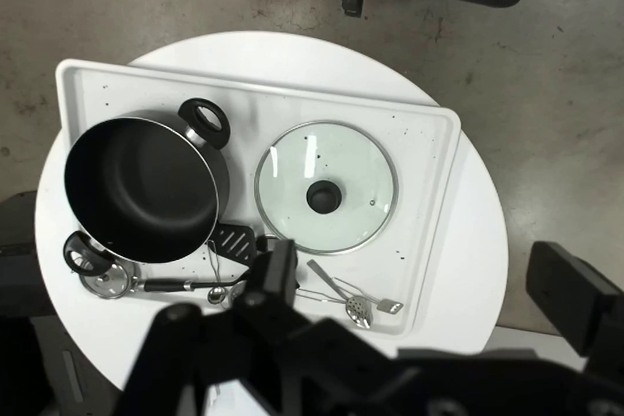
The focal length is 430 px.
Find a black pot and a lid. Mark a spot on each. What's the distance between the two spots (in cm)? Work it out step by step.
Black pot: pixel (146, 169), depth ≈ 76.9 cm
Lid: pixel (325, 185), depth ≈ 70.7 cm
Difference in the image plane ≈ 32.4 cm
Depth difference = 76.9 - 70.7 = 6.2 cm
Total distance = sqrt(difference in the image plane^2 + depth difference^2) = sqrt(32.4^2 + 6.2^2) = 33.0 cm
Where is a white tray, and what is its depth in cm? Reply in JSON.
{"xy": [105, 91], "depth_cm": 70.6}
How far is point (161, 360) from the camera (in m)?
0.09
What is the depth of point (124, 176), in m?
0.77
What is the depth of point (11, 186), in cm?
156.4
